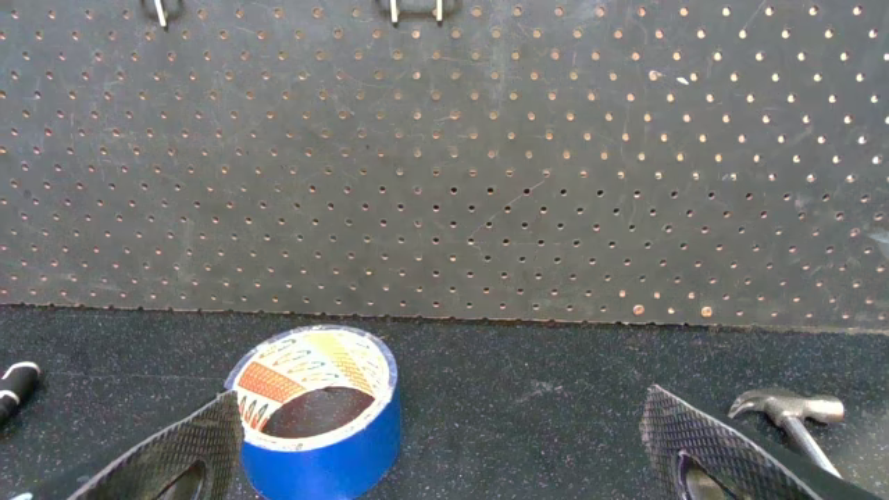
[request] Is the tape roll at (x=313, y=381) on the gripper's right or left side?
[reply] left
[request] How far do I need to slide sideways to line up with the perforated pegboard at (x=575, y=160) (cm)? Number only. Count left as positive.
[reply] -8.5
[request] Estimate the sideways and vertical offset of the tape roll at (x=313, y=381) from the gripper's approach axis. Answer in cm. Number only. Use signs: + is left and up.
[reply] 8.6, -13.8
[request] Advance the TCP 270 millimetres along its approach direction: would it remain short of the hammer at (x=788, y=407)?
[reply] No
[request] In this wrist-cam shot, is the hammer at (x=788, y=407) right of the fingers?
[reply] Yes
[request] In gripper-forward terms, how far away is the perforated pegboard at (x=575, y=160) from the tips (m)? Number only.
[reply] 0.225
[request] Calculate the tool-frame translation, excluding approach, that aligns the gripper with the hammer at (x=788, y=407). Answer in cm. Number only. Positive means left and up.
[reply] -19.9, -13.0
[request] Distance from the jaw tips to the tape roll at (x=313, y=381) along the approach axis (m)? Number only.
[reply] 0.145
